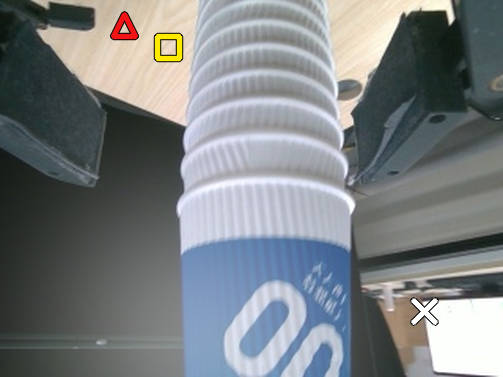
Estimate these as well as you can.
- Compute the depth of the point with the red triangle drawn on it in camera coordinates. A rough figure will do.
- 0.4 m
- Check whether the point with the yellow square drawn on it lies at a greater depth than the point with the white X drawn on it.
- no
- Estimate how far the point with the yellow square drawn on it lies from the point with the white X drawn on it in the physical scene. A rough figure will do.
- 1.8 m
